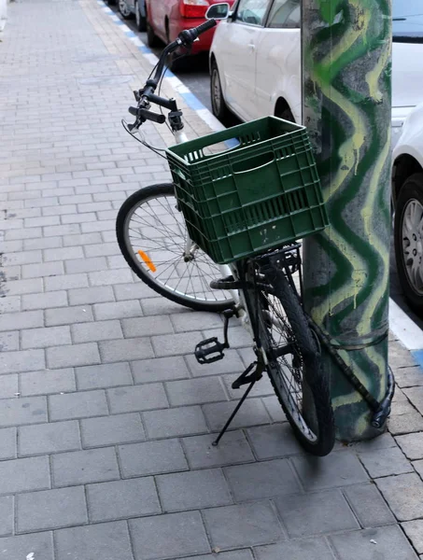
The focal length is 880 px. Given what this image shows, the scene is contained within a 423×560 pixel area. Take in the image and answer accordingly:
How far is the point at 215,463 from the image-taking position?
3.56m

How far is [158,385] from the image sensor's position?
4176mm

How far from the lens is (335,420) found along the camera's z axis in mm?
3588

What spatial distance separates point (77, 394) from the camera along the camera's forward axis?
4105 mm

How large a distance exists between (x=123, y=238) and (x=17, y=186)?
2.77 metres

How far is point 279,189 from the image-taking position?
3041mm

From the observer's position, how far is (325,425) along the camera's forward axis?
10.7 ft

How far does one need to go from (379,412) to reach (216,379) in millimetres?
924

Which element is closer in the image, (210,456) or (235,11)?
(210,456)

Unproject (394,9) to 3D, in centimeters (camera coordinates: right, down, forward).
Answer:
(138, -204, 662)

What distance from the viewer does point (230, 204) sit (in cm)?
301

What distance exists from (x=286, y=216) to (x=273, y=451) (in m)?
1.08

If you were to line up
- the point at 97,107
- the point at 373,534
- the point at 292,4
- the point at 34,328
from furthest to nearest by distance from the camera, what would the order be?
the point at 97,107 → the point at 292,4 → the point at 34,328 → the point at 373,534

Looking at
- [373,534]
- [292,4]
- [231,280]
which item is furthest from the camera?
[292,4]

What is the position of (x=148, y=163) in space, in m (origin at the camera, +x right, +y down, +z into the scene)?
(-0.56, -1.04, 7.87)

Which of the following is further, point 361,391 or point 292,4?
point 292,4

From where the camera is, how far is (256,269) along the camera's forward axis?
3.42 meters

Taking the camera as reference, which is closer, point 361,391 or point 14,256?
point 361,391

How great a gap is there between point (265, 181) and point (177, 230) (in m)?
2.04

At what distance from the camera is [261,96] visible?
7.49 m

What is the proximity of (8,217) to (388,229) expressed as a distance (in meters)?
3.93

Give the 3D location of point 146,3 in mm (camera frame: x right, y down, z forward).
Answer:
(-1144, -4844, 15320)

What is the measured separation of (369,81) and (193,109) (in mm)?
7110
